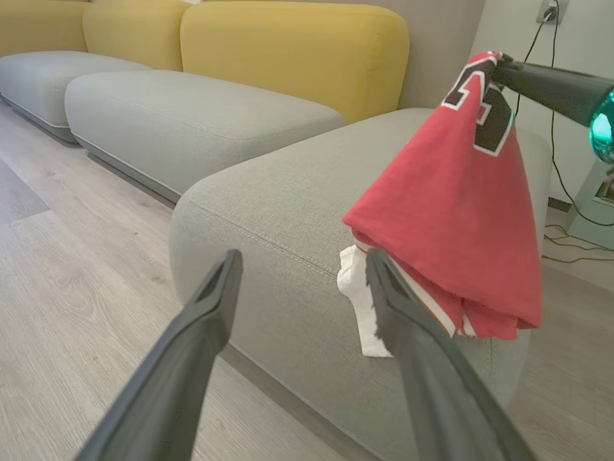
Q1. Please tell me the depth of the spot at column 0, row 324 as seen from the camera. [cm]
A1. 67 centimetres from the camera.

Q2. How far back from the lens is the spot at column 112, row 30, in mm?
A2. Approximately 1953 millimetres.

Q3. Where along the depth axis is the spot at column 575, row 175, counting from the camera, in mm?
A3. 1210 millimetres.

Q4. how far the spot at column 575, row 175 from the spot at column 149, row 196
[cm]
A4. That's roughly 169 centimetres.

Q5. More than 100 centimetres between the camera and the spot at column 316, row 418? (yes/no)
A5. no

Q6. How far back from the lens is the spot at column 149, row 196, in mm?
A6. Roughly 1188 millimetres from the viewpoint.

